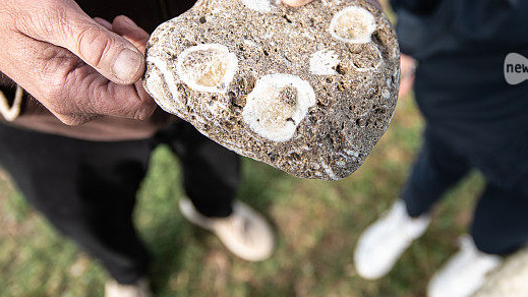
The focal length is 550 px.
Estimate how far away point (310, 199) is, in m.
1.21
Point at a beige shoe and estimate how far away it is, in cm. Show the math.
Location: (236, 230)
Edge pixels: (178, 203), (274, 246)
Size in pixels = √((274 − 178)² + (246 − 203)²) = 105 px
Actual size ≈ 21.0 cm
Depth = focal length × actual size ÷ size in pixels = 550 × 21.0 ÷ 105 = 110.0 cm
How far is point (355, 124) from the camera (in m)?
0.57
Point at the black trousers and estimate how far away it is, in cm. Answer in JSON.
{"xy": [106, 183], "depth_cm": 77.6}
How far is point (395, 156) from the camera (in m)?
1.29
